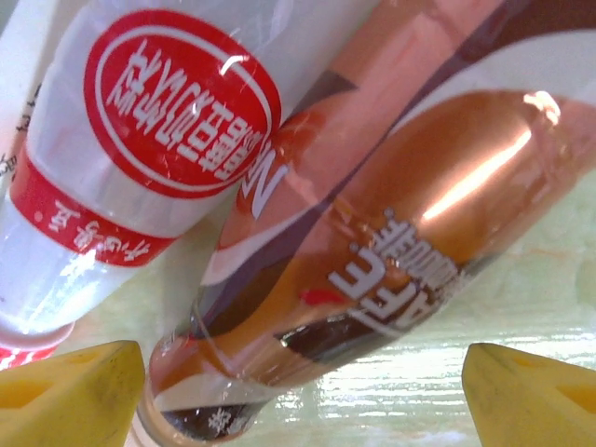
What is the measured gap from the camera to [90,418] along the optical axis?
73 millimetres

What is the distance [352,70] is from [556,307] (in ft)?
0.356

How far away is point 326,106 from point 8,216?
0.081 m

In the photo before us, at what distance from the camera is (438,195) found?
62 millimetres

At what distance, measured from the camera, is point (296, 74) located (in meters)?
0.079

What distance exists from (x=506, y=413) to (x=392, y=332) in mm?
28

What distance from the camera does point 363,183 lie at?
0.216 ft

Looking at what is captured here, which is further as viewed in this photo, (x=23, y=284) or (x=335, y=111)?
(x=23, y=284)

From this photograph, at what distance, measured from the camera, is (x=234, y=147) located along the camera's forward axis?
8.1 centimetres

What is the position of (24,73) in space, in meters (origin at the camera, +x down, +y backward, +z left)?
(-0.035, -0.084, 0.063)

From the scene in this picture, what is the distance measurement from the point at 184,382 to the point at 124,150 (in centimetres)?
6.0

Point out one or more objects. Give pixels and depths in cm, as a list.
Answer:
- red round label [140, 140]: 7.5 cm
- orange-brown labelled bottle [372, 233]: 6.6 cm

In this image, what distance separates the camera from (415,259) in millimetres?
67

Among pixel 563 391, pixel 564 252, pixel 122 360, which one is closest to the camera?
pixel 563 391

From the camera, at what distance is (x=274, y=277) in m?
0.075

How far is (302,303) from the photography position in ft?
0.243

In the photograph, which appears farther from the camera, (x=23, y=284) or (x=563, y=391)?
(x=23, y=284)

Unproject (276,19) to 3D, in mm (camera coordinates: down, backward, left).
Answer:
(-41, -73, 4)
